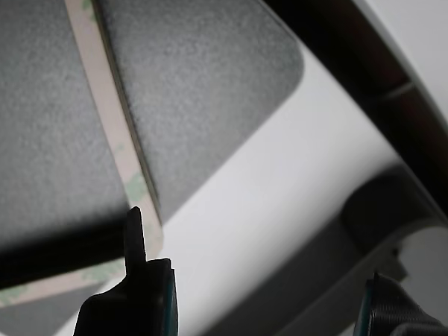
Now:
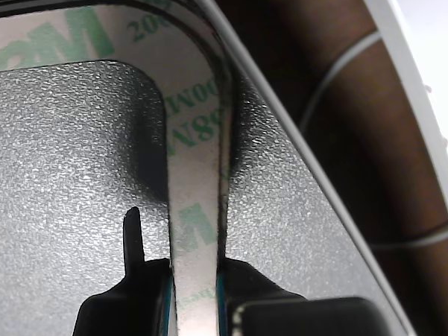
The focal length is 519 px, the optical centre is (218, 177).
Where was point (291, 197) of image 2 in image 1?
out of view
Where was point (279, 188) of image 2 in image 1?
out of view
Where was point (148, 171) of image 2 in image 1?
out of view
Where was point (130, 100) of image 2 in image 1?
out of view
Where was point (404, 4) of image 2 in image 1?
out of view
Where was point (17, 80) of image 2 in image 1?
out of view
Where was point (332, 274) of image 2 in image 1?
out of view
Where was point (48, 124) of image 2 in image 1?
out of view
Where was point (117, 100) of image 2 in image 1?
out of view
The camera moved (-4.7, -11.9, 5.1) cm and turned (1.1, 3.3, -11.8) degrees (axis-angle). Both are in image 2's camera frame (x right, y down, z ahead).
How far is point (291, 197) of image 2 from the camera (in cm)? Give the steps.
Match in image 1: out of view, so can't triangulate
Depth ~ 14.6 cm
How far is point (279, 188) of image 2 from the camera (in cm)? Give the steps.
Match in image 1: out of view, so can't triangulate
Depth ~ 14.3 cm
